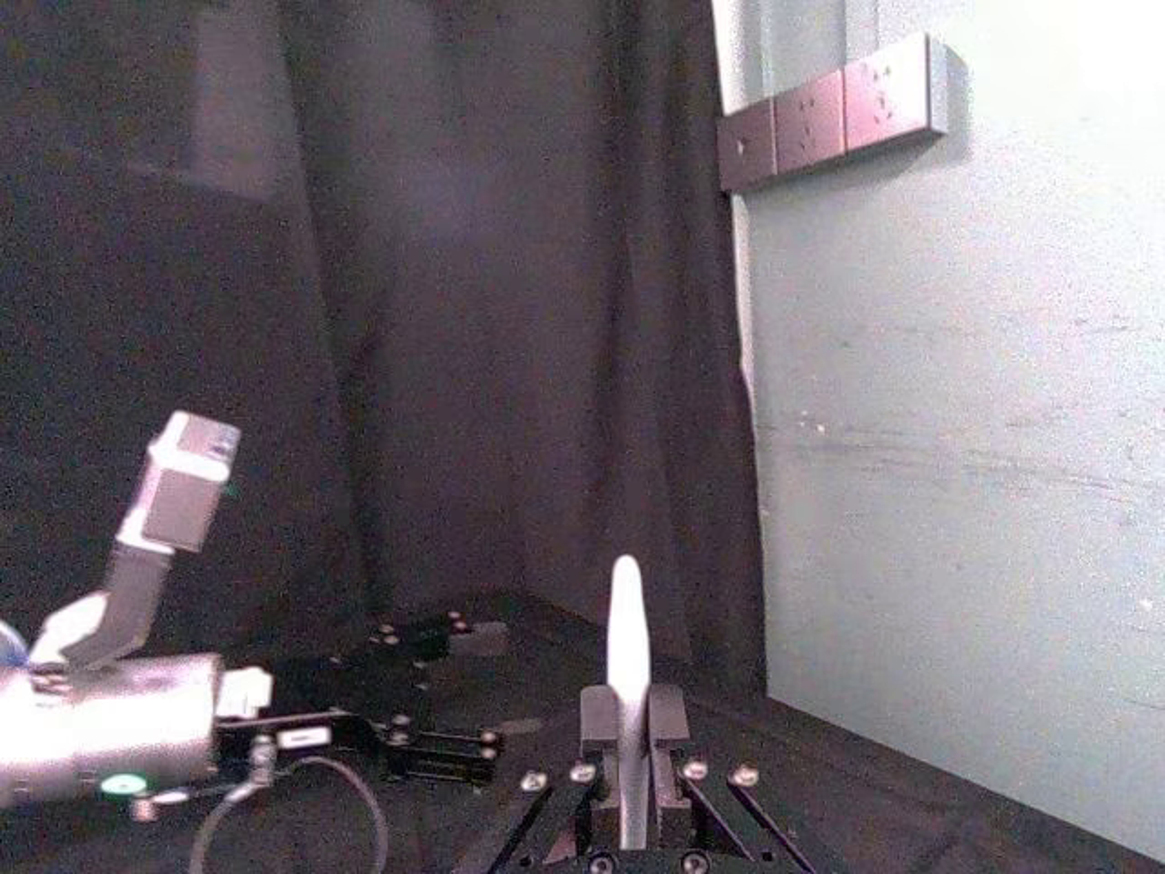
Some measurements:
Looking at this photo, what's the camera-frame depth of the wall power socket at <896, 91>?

Roughly 68 cm.

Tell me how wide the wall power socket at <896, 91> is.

Roughly 9 cm.

